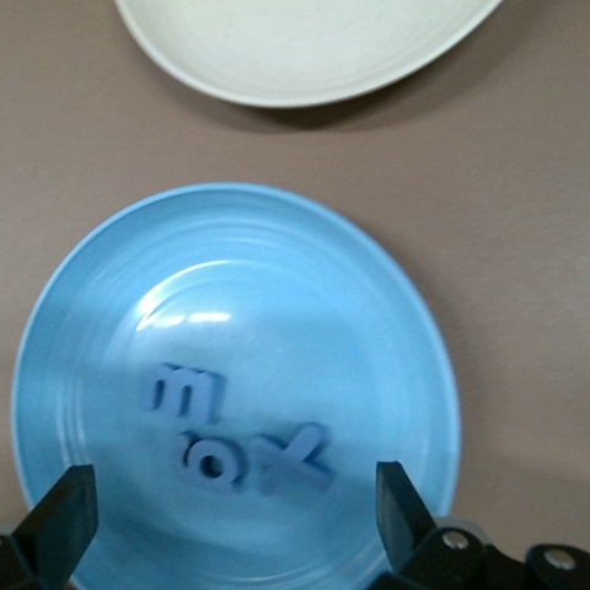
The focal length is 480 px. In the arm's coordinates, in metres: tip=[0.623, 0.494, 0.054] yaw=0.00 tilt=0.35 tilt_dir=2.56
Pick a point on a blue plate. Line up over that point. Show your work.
Blue plate: pixel (229, 350)
Going straight down, the gripper lands at: (277, 437)
Error right in the image ≈ -0.024 m
Error up in the image ≈ 0.039 m
Image right, in the arm's axes = (cos(yaw), sin(yaw)) = (cos(0.00), sin(0.00)) = (1.000, 0.000)
Image up, in the arm's axes = (-sin(yaw), cos(yaw)) = (0.000, 1.000)
Move = error right * image right + error up * image up = -0.024 * (1.000, 0.000) + 0.039 * (0.000, 1.000) = (-0.024, 0.039) m
Target = tip + move = (0.623, 0.494) + (-0.024, 0.039) = (0.599, 0.533) m
Distance to move = sqrt((-0.024)^2 + 0.039^2) = 0.046 m
Lined up already (within 0.02 m)? 0.046 >= 0.02, so no
